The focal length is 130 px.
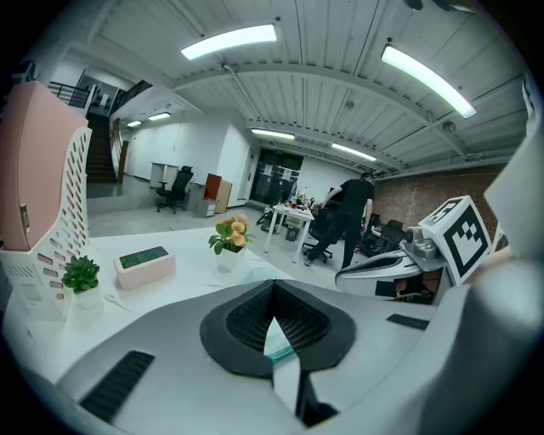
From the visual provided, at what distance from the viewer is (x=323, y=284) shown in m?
1.562

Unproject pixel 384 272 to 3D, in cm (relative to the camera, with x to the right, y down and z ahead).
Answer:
(12.5, 6.2, 11.0)

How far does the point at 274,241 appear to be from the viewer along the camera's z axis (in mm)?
2563

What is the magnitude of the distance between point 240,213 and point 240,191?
3.413 ft

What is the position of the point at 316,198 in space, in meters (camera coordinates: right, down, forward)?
(1.644, -0.702, 4.630)

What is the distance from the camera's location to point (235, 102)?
2.432m

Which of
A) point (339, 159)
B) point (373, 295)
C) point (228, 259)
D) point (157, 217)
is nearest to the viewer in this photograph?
point (373, 295)

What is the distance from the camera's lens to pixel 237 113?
9.418 feet

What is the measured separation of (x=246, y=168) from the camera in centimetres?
437.9

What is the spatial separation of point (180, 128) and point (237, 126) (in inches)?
70.55

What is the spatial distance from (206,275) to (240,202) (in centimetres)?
463.8

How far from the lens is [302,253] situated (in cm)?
234.4

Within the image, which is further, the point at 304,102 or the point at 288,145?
the point at 288,145

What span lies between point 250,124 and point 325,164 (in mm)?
3001

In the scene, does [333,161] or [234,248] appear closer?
[234,248]

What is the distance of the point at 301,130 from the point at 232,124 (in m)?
1.863

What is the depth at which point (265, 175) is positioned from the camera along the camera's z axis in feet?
16.503

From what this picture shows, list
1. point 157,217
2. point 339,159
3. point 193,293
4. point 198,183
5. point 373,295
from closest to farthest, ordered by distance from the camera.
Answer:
point 373,295 < point 193,293 < point 157,217 < point 198,183 < point 339,159

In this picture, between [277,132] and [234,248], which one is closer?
[234,248]

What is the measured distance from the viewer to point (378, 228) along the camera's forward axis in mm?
2953

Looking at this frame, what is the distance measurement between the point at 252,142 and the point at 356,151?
3.367m

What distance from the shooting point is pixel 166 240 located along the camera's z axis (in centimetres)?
35.9

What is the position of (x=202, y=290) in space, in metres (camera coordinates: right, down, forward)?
(-0.153, 0.163, 0.238)
